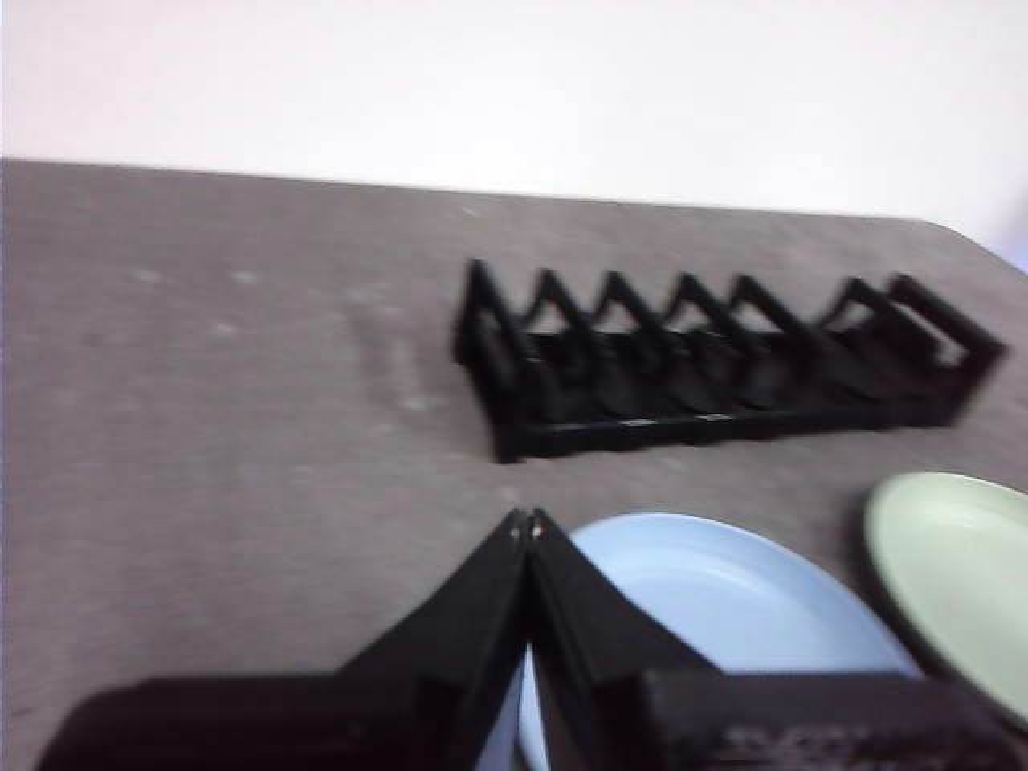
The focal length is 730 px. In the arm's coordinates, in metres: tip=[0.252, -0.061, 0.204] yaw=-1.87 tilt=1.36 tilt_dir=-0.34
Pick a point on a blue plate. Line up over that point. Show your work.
Blue plate: pixel (758, 609)
Going straight down, the gripper lands: below the picture
Gap right in the picture: about 0.162 m
Gap up in the picture: about 0.161 m
Picture right, in the arm's axes = (cos(yaw), sin(yaw)) = (cos(-1.87), sin(-1.87)) = (-0.295, -0.956)
Picture up, in the arm's axes = (-sin(yaw), cos(yaw)) = (0.956, -0.295)
Move = gap right * picture right + gap up * picture up = 0.162 * (-0.295, -0.956) + 0.161 * (0.956, -0.295) = (0.106, -0.202) m
New position = tip + move = (0.252, -0.061) + (0.106, -0.202) = (0.358, -0.263) m
Length of the move = sqrt(0.106^2 + (-0.202)^2) = 0.228 m
Lined up before moving (within 0.02 m)? 0.228 >= 0.02, so no
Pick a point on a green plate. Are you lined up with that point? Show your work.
Green plate: pixel (948, 534)
Going straight down, the gripper lands: below the picture
Gap right in the picture: about 0.317 m
Gap up in the picture: about 0.251 m
Picture right, in the arm's axes = (cos(yaw), sin(yaw)) = (cos(-1.87), sin(-1.87)) = (-0.295, -0.956)
Picture up, in the arm's axes = (-sin(yaw), cos(yaw)) = (0.956, -0.295)
Move = gap right * picture right + gap up * picture up = 0.317 * (-0.295, -0.956) + 0.251 * (0.956, -0.295) = (0.146, -0.377) m
New position = tip + move = (0.252, -0.061) + (0.146, -0.377) = (0.398, -0.438) m
Length of the move = sqrt(0.146^2 + (-0.377)^2) = 0.404 m
Lined up (within 0.02 m)? 0.404 >= 0.02, so no
